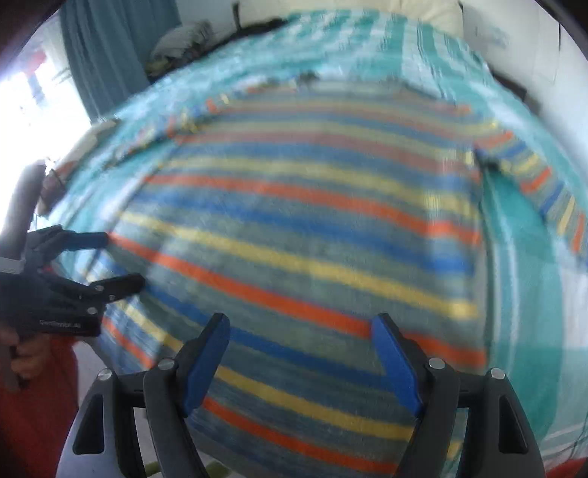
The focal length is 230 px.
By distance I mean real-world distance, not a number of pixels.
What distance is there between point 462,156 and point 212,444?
31.3 cm

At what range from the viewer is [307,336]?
11.8cm

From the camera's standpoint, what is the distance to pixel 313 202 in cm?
16.8

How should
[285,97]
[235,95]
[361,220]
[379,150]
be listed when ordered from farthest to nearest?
[235,95] → [285,97] → [379,150] → [361,220]

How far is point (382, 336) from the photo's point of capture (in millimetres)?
93

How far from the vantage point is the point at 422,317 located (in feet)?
0.367

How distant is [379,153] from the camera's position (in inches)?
7.60

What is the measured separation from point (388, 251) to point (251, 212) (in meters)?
0.101

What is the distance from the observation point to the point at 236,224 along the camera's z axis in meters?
0.167

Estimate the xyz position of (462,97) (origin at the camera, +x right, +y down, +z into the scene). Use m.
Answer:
(0.296, -0.262, 0.274)

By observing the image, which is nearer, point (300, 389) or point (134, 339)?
point (300, 389)

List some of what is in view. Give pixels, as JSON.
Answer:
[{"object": "teal curtain", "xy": [104, 53]}]

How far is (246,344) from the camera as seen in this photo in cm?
12.0

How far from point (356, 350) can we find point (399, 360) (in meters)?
0.040

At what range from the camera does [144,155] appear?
0.305 m

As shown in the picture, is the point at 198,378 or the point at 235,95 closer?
the point at 198,378

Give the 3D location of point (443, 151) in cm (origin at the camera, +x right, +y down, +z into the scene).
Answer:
(15.1, -9.3, 19.0)

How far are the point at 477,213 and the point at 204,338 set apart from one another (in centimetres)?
20.1
